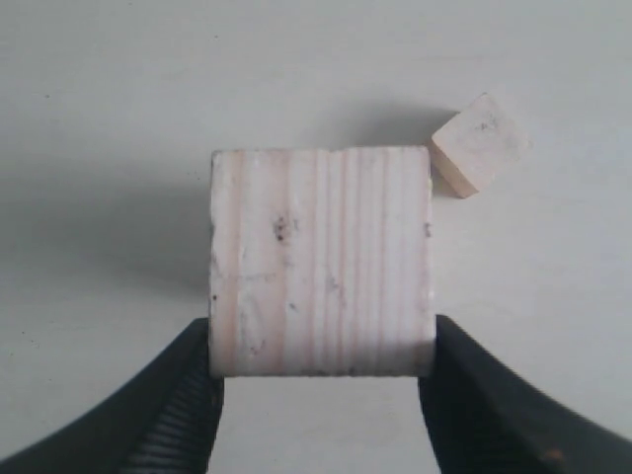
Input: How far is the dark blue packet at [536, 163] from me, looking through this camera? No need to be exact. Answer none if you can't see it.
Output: none
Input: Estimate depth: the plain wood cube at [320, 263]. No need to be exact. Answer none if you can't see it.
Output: About 10 cm
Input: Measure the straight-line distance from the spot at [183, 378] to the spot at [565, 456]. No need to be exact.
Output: About 6 cm
